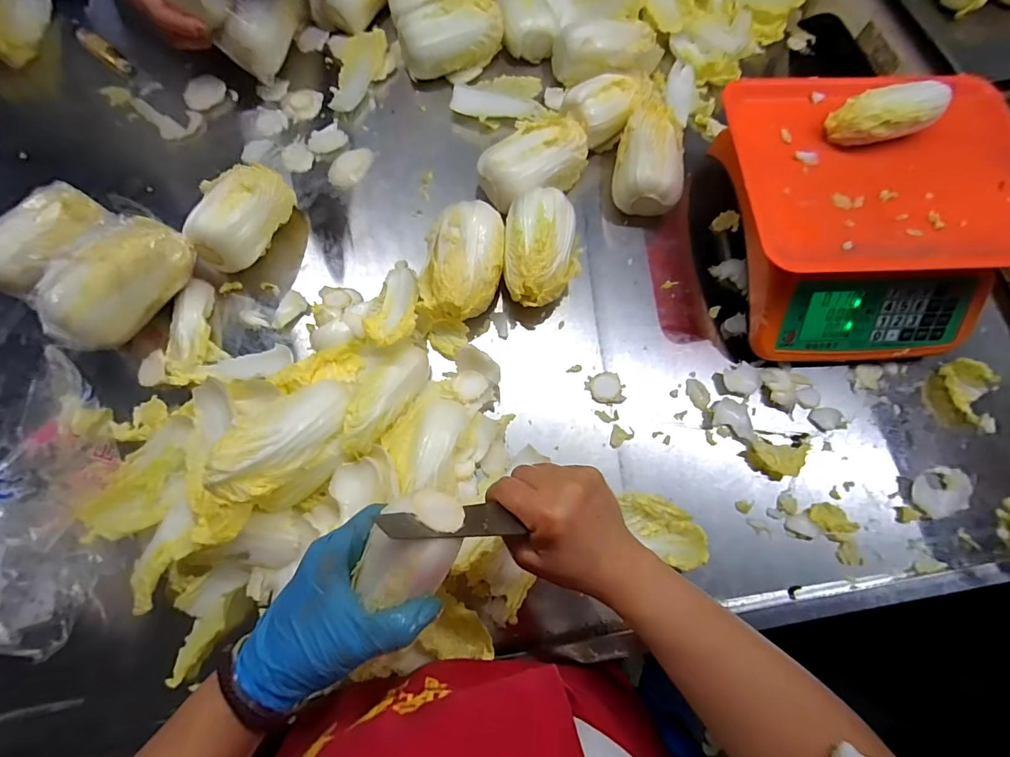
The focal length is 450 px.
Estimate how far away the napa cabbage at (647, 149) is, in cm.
53.6
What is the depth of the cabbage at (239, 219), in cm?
49.4
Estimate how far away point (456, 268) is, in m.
0.45
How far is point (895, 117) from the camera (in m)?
0.42
